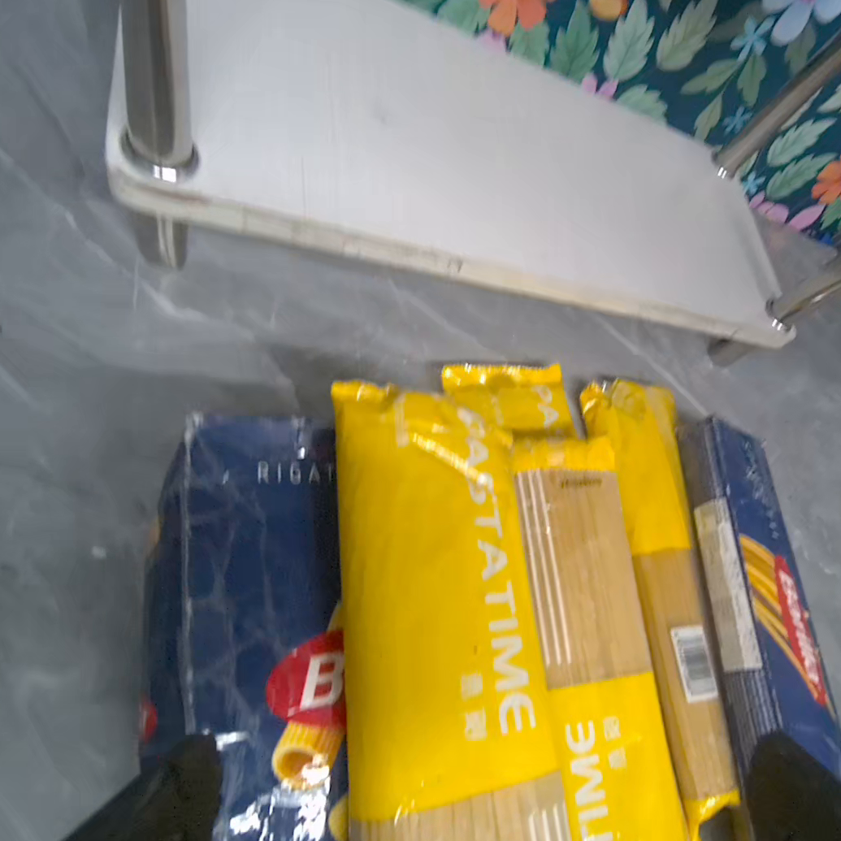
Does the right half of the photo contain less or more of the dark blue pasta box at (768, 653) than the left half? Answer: more
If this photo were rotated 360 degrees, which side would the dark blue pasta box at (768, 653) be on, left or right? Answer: right
